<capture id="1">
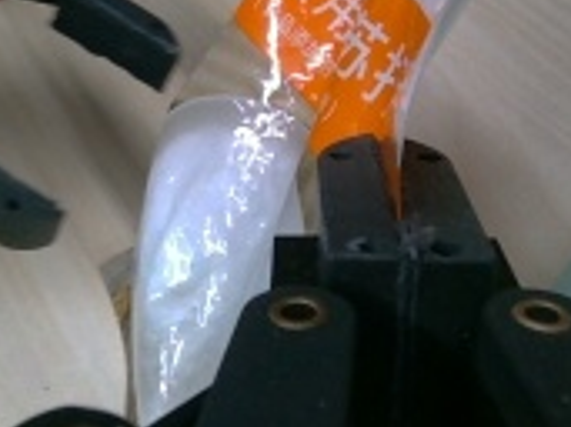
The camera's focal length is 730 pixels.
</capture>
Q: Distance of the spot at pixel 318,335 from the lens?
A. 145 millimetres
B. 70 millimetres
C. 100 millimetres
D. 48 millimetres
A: B
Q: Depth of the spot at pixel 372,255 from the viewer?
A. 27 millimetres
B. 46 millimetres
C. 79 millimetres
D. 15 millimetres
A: C
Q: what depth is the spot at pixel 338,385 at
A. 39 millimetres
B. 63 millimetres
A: B
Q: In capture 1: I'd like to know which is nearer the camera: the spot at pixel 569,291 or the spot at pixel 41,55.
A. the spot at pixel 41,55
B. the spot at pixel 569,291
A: B
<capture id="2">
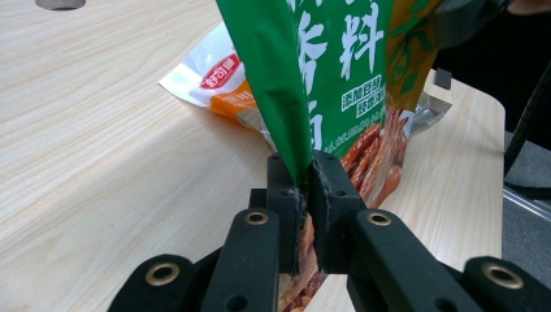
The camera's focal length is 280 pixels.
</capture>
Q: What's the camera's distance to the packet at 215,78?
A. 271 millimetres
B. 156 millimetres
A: A
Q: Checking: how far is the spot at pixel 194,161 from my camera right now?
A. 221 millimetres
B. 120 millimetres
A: A
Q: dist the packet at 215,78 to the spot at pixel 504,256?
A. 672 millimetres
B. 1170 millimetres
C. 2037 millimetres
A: B
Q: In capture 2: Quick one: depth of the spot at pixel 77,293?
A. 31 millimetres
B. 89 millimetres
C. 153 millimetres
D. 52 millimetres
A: C
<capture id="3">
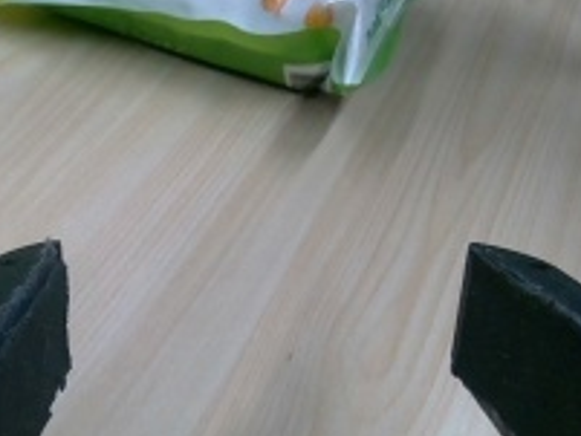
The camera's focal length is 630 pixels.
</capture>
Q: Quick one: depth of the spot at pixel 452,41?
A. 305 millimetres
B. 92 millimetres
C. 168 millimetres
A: A
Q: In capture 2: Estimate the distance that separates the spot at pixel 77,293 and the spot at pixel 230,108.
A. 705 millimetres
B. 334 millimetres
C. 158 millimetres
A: C
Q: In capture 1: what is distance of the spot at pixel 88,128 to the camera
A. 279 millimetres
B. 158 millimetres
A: A
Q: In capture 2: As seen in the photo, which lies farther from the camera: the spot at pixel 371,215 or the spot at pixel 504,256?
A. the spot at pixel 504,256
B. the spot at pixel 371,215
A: A
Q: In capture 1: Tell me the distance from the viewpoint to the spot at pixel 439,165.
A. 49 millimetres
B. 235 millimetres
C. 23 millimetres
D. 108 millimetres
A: D
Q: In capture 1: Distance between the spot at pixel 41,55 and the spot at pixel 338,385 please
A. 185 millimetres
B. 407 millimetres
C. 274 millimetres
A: C
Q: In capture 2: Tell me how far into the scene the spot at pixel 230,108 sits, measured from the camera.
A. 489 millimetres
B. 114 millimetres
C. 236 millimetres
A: C
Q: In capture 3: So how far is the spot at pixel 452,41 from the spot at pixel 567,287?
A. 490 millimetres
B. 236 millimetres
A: B
